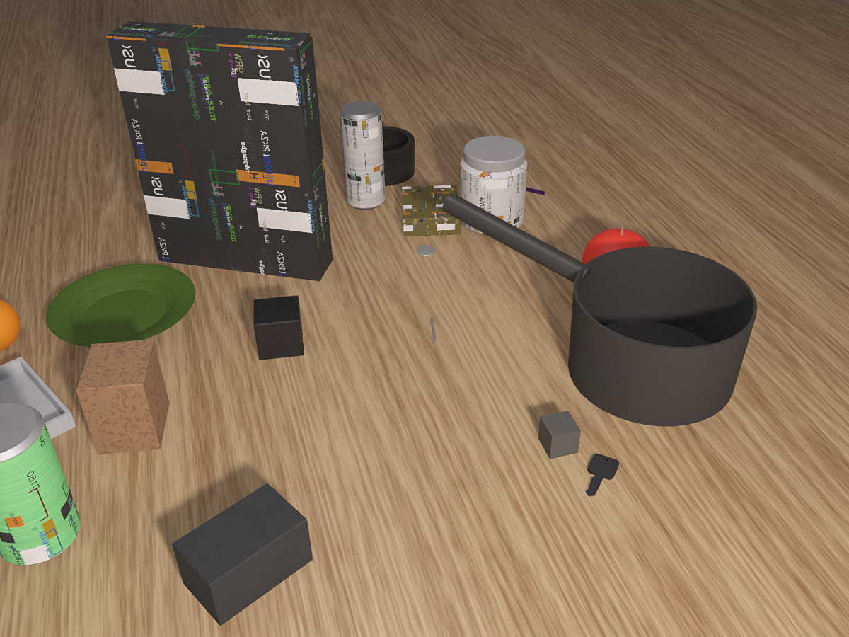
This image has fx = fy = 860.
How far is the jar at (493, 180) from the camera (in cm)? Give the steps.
Actual span ≈ 8.0 cm
Endpoints: (461, 178), (526, 182)
Span in pixels = √((526 − 461)² + (182 − 178)²) = 65 px
Depth = focal length × actual span ÷ span in pixels = 860 × 8.0 ÷ 65 = 105.8 cm
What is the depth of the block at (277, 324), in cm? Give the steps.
Actual span ≈ 6.4 cm
Endpoints: (274, 297), (281, 357)
Span in pixels = √((281 − 274)² + (357 − 297)²) = 60 px
Depth = focal length × actual span ÷ span in pixels = 860 × 6.4 ÷ 60 = 91.7 cm
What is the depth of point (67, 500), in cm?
69.5
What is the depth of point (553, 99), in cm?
144.9
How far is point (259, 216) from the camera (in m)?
0.98
